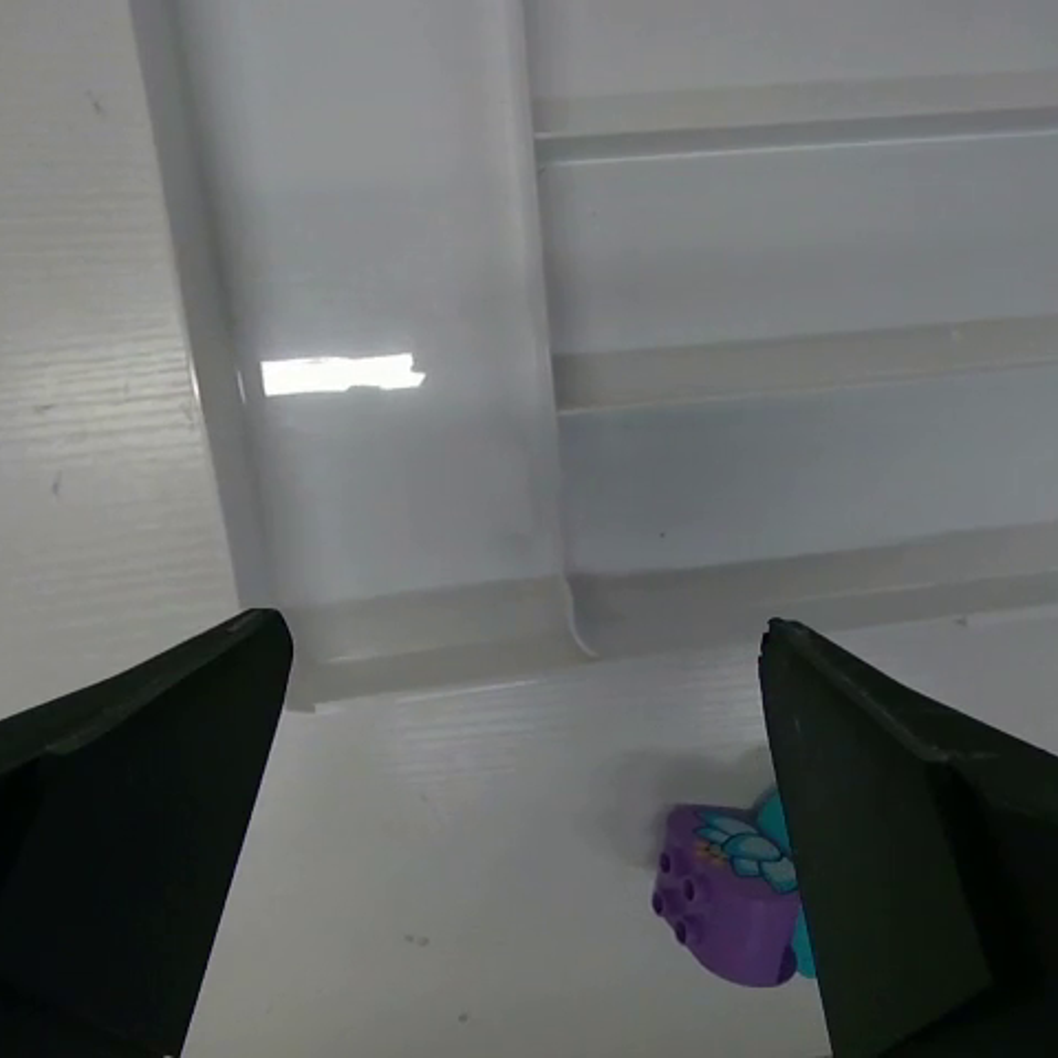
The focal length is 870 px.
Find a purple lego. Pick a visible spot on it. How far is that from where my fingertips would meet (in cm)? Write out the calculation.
Where the fingertips would meet: at (515, 634), depth ≈ 14.9 cm
Purple lego: at (724, 887), depth ≈ 28.4 cm
Ahead = object depth − fingertip depth = 28.4 − 14.9 = 13.5 cm
Right of the fingertips ≈ 6.3 cm
Down from the fingertips ≈ 9.9 cm
Distance = √(ahead² + right² + down²) = √(13.5² + 6.3² + 9.9²) = 17.9 cm
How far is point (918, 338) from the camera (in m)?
0.30
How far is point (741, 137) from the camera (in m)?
0.28
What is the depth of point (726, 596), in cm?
31.5
